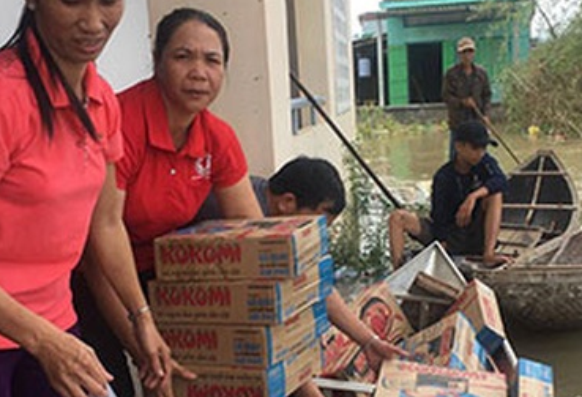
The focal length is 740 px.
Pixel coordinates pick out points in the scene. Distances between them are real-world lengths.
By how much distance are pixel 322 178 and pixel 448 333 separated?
0.72 meters

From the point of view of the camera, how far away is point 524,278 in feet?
14.4

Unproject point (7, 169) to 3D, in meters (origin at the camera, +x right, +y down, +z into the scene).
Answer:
(-0.47, -0.05, 1.28)

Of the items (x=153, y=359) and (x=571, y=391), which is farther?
(x=571, y=391)

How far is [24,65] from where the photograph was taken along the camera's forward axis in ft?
4.50

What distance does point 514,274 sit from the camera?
14.4ft

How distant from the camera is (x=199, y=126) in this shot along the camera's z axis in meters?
2.01

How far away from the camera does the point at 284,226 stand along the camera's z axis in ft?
5.79

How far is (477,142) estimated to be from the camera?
188 inches

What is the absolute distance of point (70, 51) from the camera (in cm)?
143

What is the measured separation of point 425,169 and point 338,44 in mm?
4681

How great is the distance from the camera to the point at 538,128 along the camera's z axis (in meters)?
15.7

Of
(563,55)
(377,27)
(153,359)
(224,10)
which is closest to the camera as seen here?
(153,359)

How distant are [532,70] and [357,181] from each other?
35.4ft

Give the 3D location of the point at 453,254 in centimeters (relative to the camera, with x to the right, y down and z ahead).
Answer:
(113, 39, 506)

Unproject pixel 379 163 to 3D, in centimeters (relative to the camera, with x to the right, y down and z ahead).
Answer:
(160, -64, 1336)

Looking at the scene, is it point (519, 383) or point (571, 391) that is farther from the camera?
point (571, 391)

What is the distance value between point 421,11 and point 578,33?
388 cm

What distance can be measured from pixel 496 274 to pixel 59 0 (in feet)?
11.6

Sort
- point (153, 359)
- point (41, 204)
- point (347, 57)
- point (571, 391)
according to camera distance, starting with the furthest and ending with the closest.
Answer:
1. point (347, 57)
2. point (571, 391)
3. point (153, 359)
4. point (41, 204)

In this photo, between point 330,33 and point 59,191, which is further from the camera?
point 330,33

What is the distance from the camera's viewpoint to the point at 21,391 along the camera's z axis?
146 cm

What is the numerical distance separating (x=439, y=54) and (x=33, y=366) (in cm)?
1842
